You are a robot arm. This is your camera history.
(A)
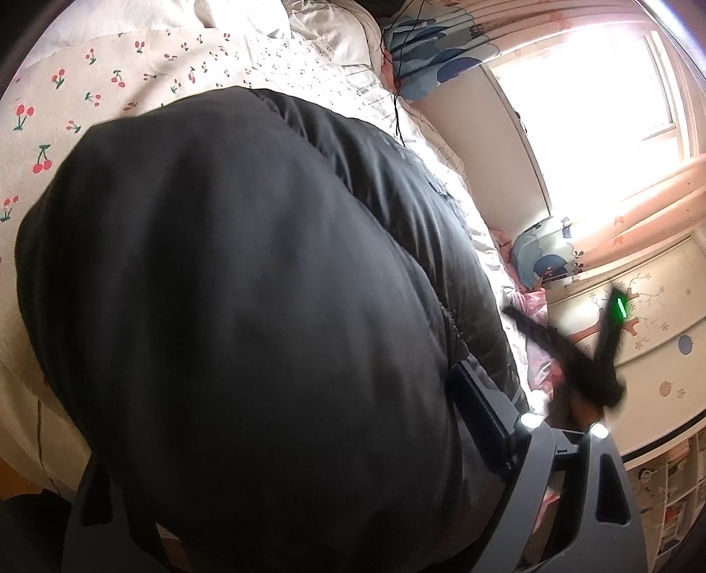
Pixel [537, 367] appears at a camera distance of 91.2 cm.
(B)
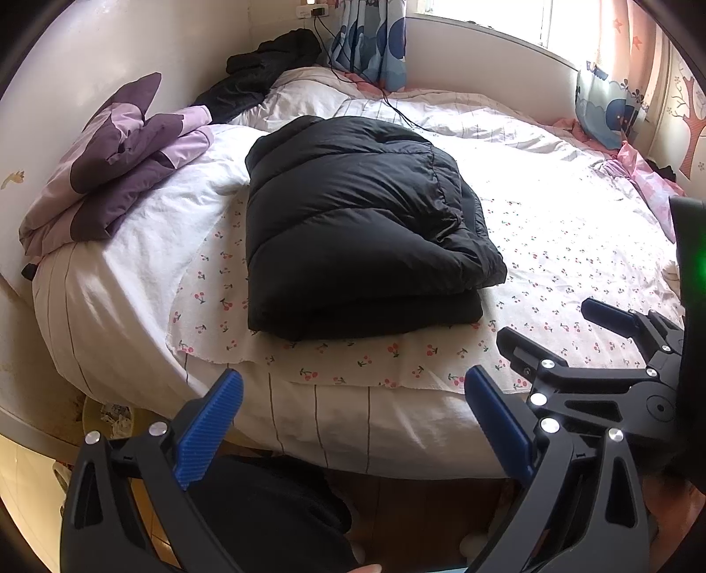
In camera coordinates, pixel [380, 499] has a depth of 53.4 cm.
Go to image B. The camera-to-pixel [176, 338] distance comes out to 25.6 cm.
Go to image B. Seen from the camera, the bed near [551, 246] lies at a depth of 40.6 cm.
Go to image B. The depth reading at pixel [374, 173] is 25.5 cm.
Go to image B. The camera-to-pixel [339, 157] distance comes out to 27.4 cm.
